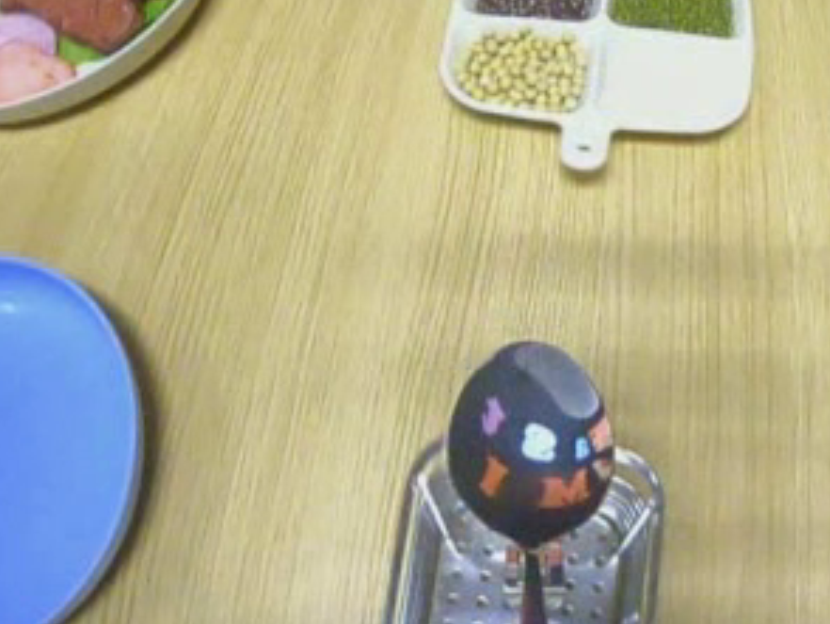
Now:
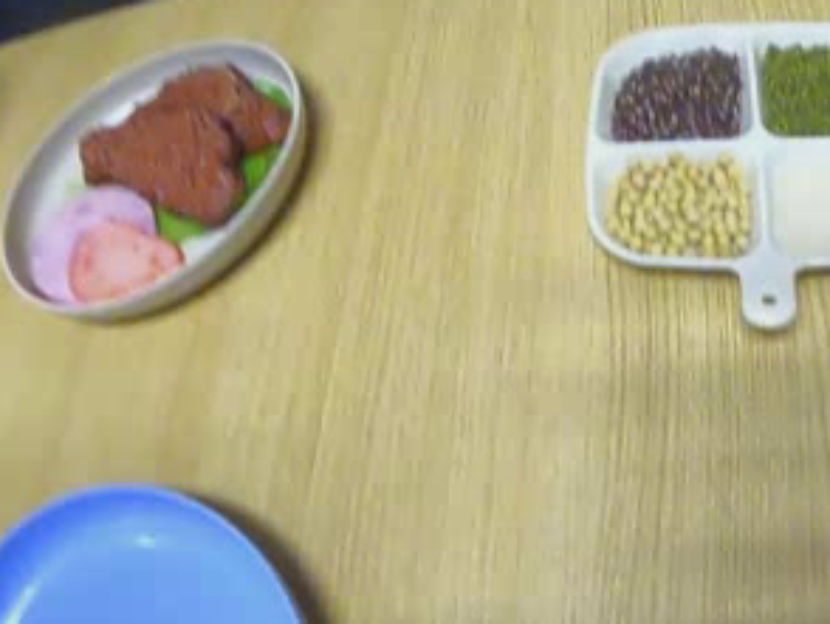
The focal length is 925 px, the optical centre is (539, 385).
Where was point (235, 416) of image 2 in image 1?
[99, 212]
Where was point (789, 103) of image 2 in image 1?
[635, 0]
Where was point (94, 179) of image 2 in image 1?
[7, 6]
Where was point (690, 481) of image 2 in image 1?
[492, 293]
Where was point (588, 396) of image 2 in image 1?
[415, 213]
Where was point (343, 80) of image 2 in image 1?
out of view
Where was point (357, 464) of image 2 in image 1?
[201, 259]
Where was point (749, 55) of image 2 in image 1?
out of view
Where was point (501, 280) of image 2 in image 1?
[355, 119]
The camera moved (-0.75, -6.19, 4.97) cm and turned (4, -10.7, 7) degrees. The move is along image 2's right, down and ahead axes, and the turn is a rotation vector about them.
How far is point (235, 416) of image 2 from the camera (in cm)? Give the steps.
Same point in image 1: (99, 212)
Lens distortion: too large to triangulate
Depth ≈ 41.4 cm
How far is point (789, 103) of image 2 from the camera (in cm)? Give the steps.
Same point in image 1: (635, 0)
Lens distortion: too large to triangulate
Depth ≈ 40.8 cm
